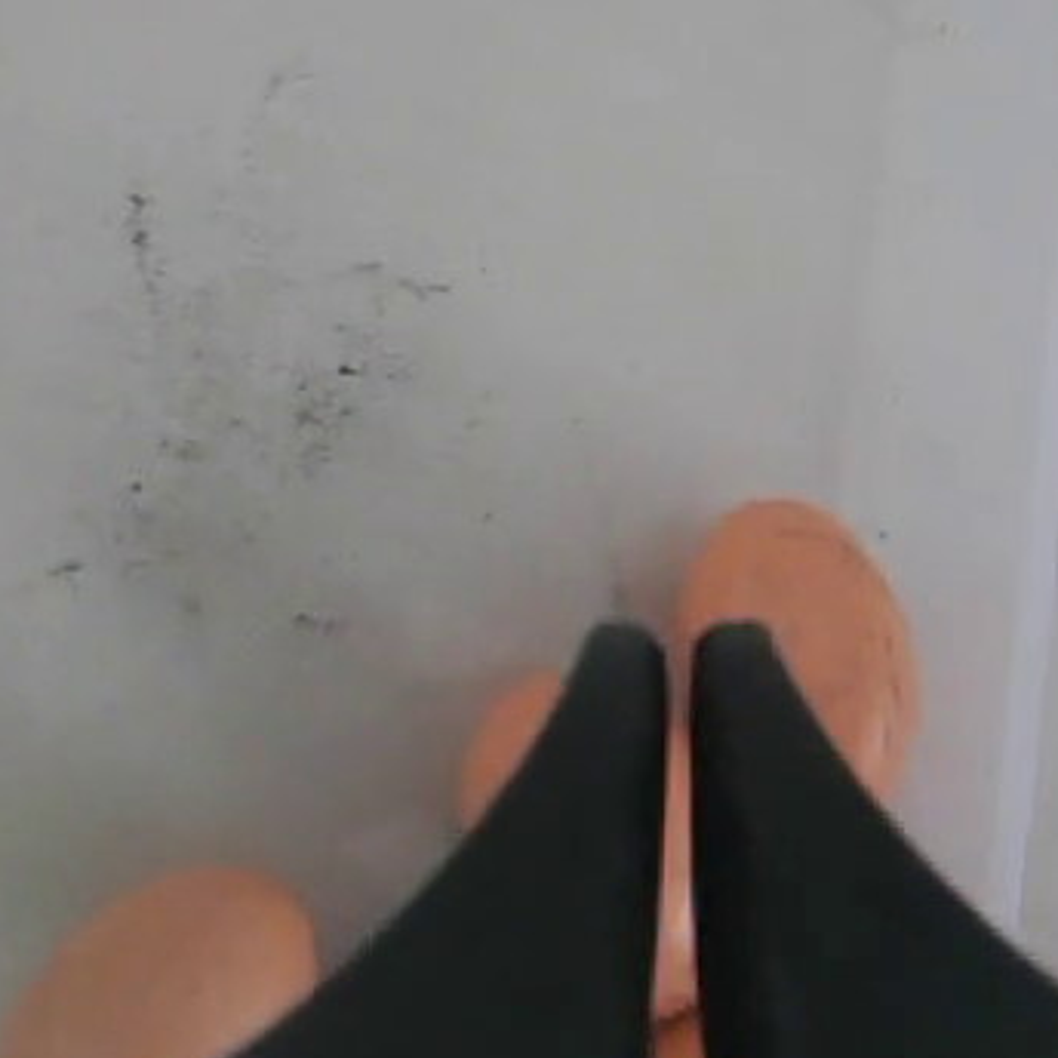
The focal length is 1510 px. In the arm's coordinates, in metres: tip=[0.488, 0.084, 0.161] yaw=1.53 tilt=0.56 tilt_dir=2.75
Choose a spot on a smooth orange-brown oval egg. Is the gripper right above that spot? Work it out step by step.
Smooth orange-brown oval egg: at (785, 567)
Where the gripper would land: (488, 639)
Error right in the image ≈ 0.045 m
Error up in the image ≈ 0.014 m
Image right, in the arm's axes = (cos(yaw), sin(yaw)) = (cos(1.53), sin(1.53)) = (0.041, 0.999)
Image up, in the arm's axes = (-sin(yaw), cos(yaw)) = (-0.999, 0.041)
Move = error right * image right + error up * image up = 0.045 * (0.041, 0.999) + 0.014 * (-0.999, 0.041) = (-0.012, 0.046) m
New position = tip + move = (0.488, 0.084) + (-0.012, 0.046) = (0.476, 0.130) m
Length of the move = sqrt((-0.012)^2 + 0.046^2) = 0.048 m
Lined up (within 0.02 m)? 0.048 >= 0.02, so no
